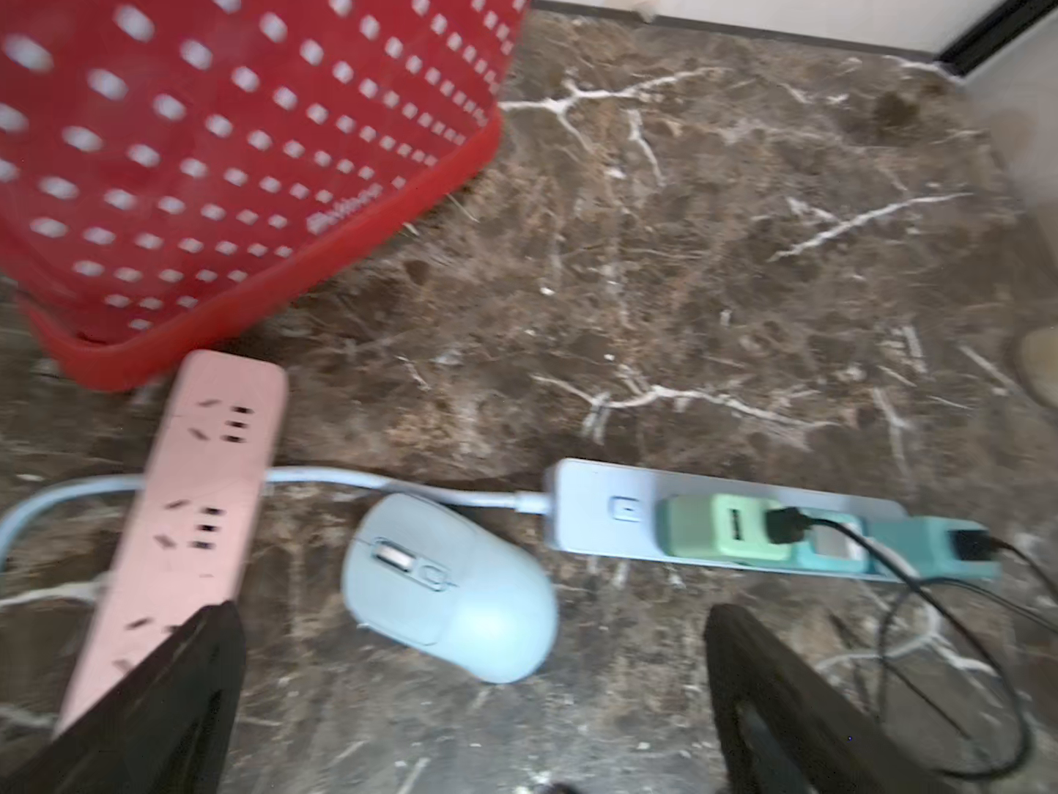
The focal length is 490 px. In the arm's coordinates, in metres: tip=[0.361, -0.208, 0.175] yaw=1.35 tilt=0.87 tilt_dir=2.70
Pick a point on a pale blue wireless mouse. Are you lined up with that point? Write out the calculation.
Pale blue wireless mouse: at (442, 587)
Where the gripper would land if it went straight down: (389, 593)
Offset right in the image ≈ 0.023 m
Offset up in the image ≈ 0.002 m
Image right, in the arm's axes = (cos(yaw), sin(yaw)) = (cos(1.35), sin(1.35)) = (0.219, 0.976)
Image up, in the arm's axes = (-sin(yaw), cos(yaw)) = (-0.976, 0.219)
Move = offset right × image right + offset up × image up = 0.023 × (0.219, 0.976) + 0.002 × (-0.976, 0.219) = (0.003, 0.023) m
Target = tip + move = (0.361, -0.208) + (0.003, 0.023) = (0.364, -0.185) m
Distance to move = √(0.003² + 0.023²) = 0.023 m
Lined up (within 0.02 m)? 0.023 ≥ 0.02, so no
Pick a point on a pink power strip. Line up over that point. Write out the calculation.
Pink power strip: at (179, 560)
Where the gripper would land if it went straight down: (389, 593)
Offset right in the image ≈ -0.086 m
Offset up in the image ≈ 0.013 m
Image right, in the arm's axes = (cos(yaw), sin(yaw)) = (cos(1.35), sin(1.35)) = (0.219, 0.976)
Image up, in the arm's axes = (-sin(yaw), cos(yaw)) = (-0.976, 0.219)
Move = offset right × image right + offset up × image up = -0.086 × (0.219, 0.976) + 0.013 × (-0.976, 0.219) = (-0.032, -0.081) m
Target = tip + move = (0.361, -0.208) + (-0.032, -0.081) = (0.329, -0.289) m
Distance to move = √((-0.032)² + (-0.081)²) = 0.087 m
Lined up before moving (within 0.02 m)? 0.087 ≥ 0.02, so no
